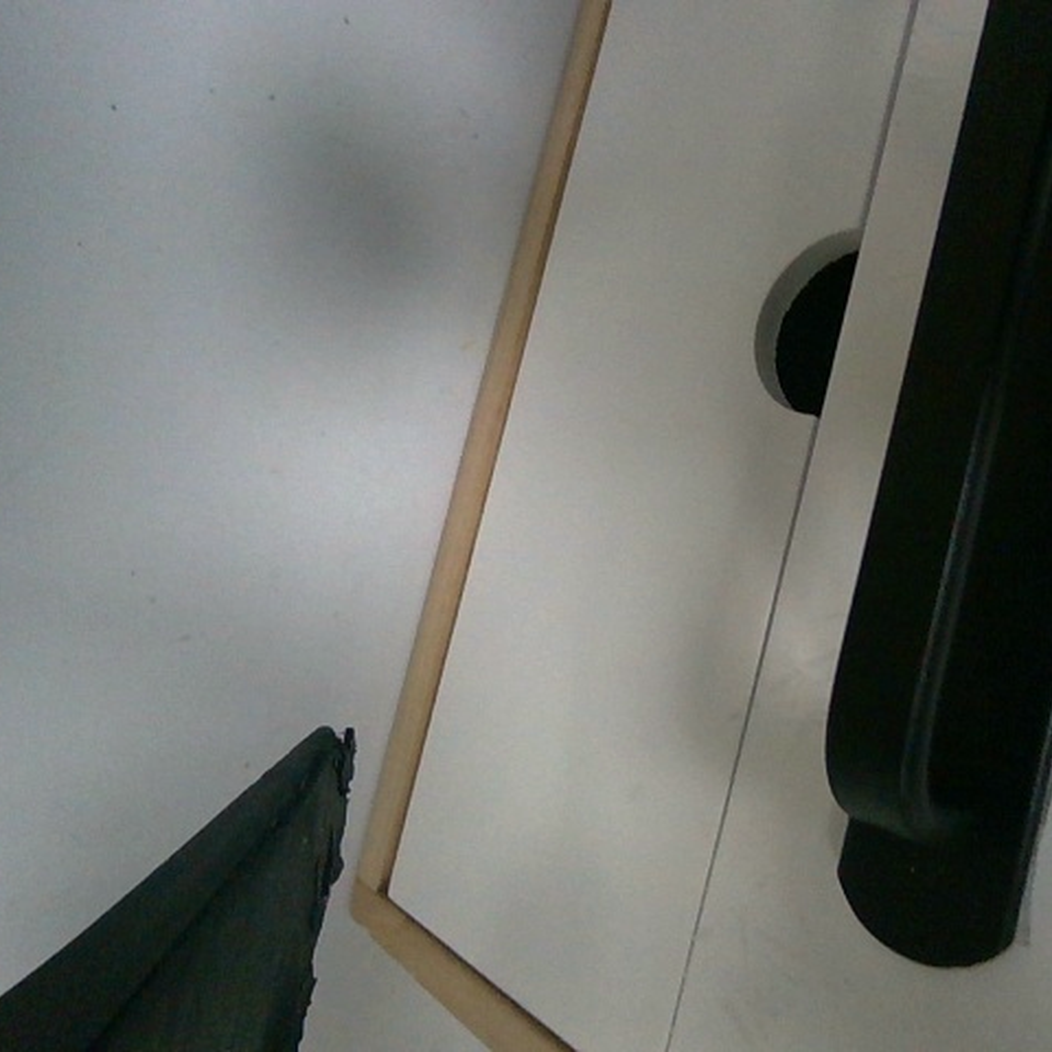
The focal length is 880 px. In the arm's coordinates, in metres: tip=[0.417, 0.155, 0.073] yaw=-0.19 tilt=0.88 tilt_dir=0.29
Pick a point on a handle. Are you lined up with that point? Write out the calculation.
Handle: pixel (956, 667)
Going straight down, the gripper lands at: (144, 549)
Gap right in the picture: about 0.042 m
Gap up in the picture: about 0.002 m
Picture right, in the arm's axes = (cos(yaw), sin(yaw)) = (cos(-0.19), sin(-0.19)) = (0.982, -0.189)
Picture up, in the arm's axes = (-sin(yaw), cos(yaw)) = (0.189, 0.982)
Move = gap right * picture right + gap up * picture up = 0.042 * (0.982, -0.189) + 0.002 * (0.189, 0.982) = (0.042, -0.006) m
Goal = tip + move = (0.417, 0.155) + (0.042, -0.006) = (0.459, 0.149) m
Distance to move = sqrt(0.042^2 + (-0.006)^2) = 0.042 m
Lined up (within 0.02 m)? 0.042 >= 0.02, so no
